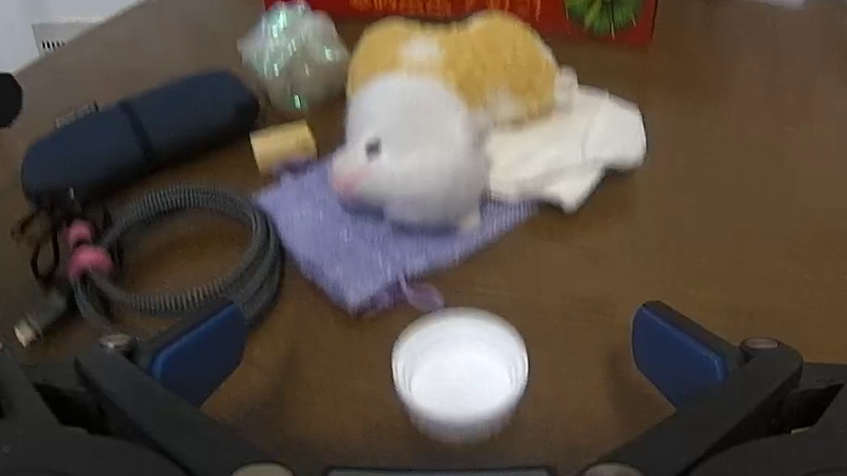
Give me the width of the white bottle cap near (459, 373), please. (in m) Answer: ~0.041 meters
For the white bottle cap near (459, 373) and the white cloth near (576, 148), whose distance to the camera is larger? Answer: the white cloth
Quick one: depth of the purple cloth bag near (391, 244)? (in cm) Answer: ~23.3 centimeters
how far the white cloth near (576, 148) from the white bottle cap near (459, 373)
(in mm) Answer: ~130 millimeters
